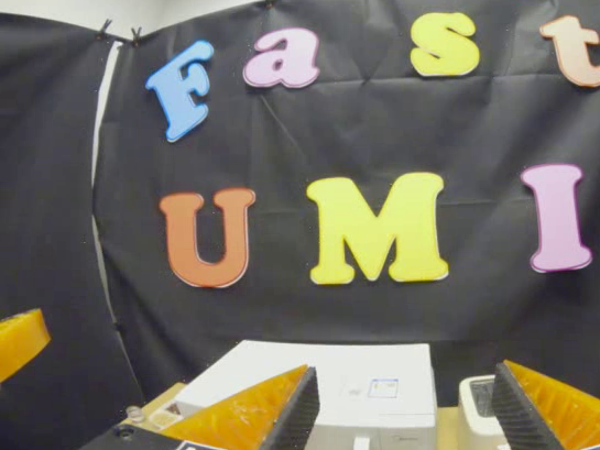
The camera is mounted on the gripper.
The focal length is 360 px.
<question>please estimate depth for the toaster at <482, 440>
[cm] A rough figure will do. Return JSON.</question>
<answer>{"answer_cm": 40}</answer>
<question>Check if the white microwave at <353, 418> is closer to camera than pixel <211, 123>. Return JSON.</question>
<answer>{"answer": true}</answer>
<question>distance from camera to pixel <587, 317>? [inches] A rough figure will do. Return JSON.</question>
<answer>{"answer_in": 26}</answer>
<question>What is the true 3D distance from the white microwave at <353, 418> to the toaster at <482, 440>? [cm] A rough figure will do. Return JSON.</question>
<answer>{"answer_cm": 22}</answer>
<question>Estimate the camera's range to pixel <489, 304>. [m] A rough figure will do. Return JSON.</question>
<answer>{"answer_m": 0.76}</answer>
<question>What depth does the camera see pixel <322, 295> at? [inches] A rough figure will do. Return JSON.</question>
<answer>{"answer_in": 36}</answer>
